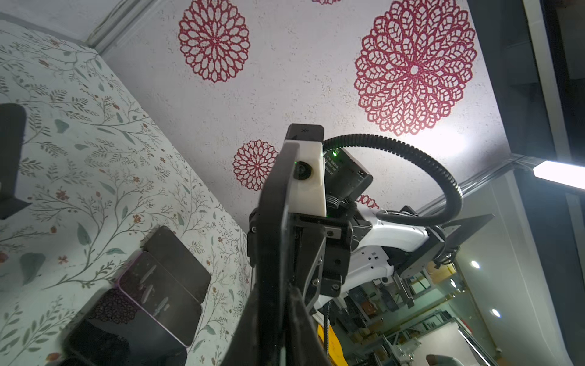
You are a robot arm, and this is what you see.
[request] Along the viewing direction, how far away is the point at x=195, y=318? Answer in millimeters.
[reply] 349
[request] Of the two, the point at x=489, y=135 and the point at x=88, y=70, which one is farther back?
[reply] point at x=489, y=135
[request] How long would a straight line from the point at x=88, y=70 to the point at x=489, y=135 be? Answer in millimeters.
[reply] 1209
